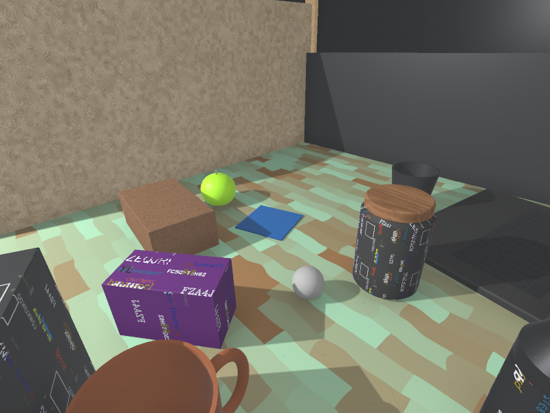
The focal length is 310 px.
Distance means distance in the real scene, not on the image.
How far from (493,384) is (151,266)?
0.349 m

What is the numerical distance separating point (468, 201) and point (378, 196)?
360 mm

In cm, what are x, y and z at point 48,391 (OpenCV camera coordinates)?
(-14.9, 12.1, 20.1)

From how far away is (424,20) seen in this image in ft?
7.286

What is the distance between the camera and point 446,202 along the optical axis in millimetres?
649

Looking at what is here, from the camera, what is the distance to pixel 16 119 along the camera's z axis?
1.732 ft

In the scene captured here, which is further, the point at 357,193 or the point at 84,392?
the point at 357,193

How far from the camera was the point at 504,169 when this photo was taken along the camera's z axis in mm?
664

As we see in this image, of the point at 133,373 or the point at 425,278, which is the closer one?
the point at 133,373

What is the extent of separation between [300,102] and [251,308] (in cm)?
76.3

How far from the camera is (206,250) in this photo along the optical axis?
0.512m

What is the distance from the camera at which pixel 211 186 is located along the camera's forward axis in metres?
0.612

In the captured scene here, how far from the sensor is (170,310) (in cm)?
32.7

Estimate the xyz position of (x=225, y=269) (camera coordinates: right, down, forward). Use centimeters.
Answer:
(-5.5, 7.1, 34.5)

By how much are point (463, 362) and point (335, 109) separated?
0.755 metres

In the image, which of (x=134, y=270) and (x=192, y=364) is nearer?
(x=192, y=364)

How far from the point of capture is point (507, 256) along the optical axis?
461 millimetres
